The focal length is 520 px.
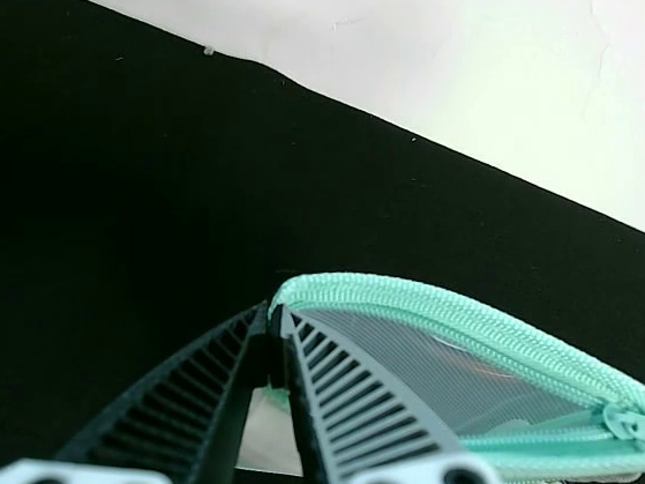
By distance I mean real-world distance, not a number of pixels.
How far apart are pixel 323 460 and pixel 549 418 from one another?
10.9 cm

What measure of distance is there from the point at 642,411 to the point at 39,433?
0.22 metres

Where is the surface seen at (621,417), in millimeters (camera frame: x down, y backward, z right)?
(54, -162, 92)

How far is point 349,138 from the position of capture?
0.792 feet

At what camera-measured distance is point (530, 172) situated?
253 mm

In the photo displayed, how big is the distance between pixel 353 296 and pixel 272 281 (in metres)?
0.07

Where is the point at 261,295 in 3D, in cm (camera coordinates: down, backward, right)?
(2.3, -22.4, -2.6)

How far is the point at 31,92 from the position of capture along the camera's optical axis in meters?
0.22

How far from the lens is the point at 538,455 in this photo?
15.6 centimetres

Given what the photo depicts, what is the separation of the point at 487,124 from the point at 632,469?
0.16 metres

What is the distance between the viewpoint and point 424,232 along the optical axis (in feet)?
0.78

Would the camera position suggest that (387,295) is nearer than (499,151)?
Yes

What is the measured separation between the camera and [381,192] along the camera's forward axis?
9.40 inches

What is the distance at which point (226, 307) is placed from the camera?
220 mm

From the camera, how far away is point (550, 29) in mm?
268

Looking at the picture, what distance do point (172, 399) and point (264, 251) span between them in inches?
5.08

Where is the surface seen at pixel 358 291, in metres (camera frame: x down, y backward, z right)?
(0.016, -0.168, 0.012)

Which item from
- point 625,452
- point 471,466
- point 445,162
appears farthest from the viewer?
point 445,162

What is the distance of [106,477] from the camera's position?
0.240 ft

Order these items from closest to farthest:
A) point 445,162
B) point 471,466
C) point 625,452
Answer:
point 471,466 < point 625,452 < point 445,162

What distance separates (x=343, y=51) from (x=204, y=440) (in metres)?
0.21

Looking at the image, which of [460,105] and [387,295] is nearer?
[387,295]
